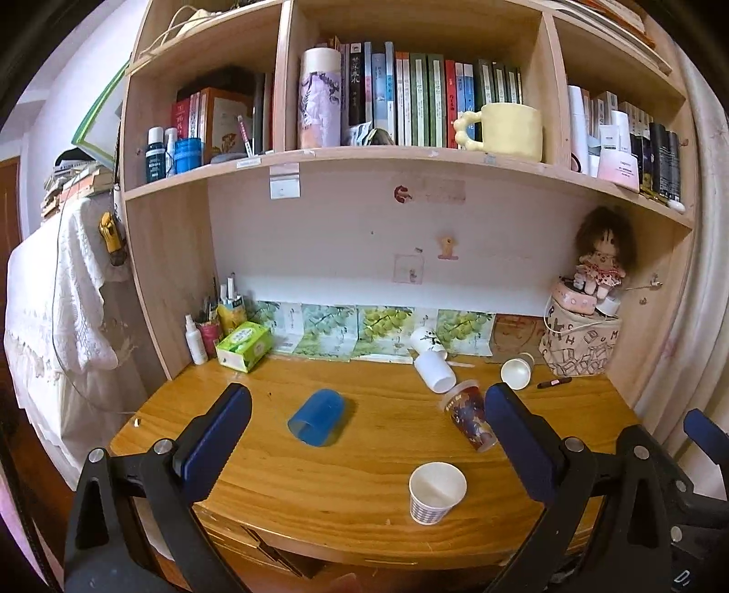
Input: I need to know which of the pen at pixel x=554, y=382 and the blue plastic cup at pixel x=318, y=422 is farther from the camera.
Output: the pen
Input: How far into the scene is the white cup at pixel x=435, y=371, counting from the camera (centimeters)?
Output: about 54.8cm
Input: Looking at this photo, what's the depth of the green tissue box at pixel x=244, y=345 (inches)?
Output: about 23.9in
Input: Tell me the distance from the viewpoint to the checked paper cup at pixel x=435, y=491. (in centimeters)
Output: about 28.3cm
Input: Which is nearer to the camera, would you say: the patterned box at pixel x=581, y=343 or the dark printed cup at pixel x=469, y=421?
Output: the dark printed cup
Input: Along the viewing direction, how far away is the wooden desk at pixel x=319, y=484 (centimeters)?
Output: about 35.9cm
